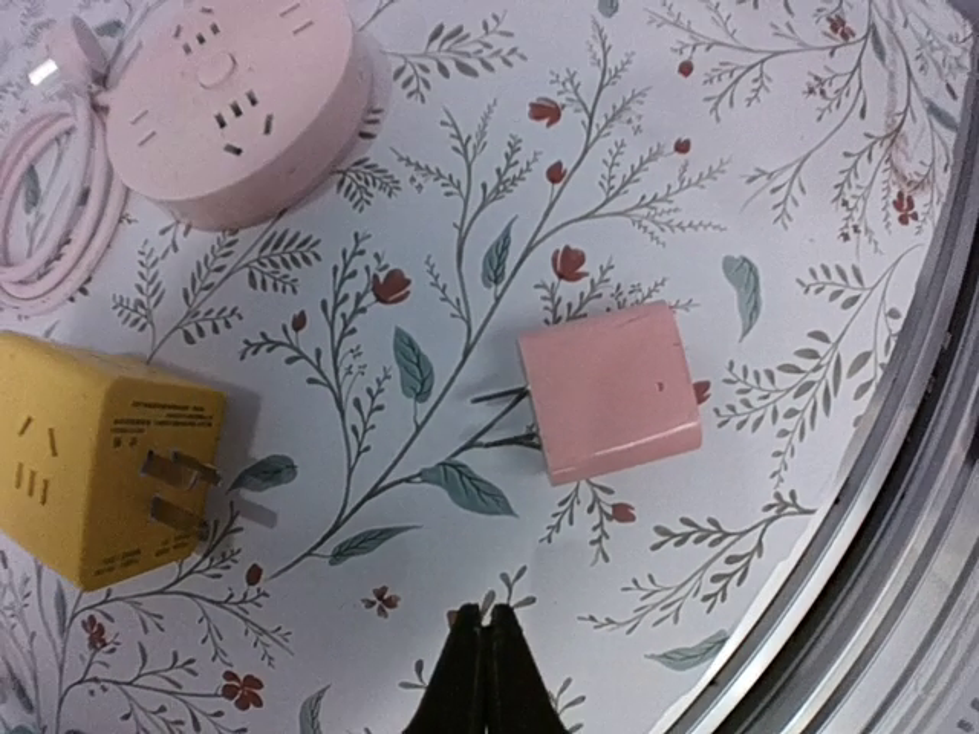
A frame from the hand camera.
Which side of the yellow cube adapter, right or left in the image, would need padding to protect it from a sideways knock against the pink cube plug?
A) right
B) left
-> A
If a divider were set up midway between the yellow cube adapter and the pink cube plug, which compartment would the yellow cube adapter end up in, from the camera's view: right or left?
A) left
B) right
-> A
